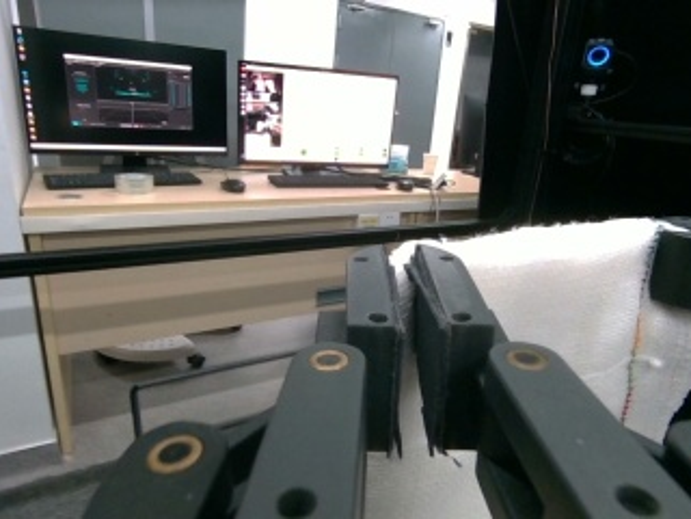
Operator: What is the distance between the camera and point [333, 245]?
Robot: 1.19 m.
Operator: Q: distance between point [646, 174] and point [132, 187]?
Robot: The distance is about 1.46 m.
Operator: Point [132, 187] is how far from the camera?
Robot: Looks like 1.28 m.
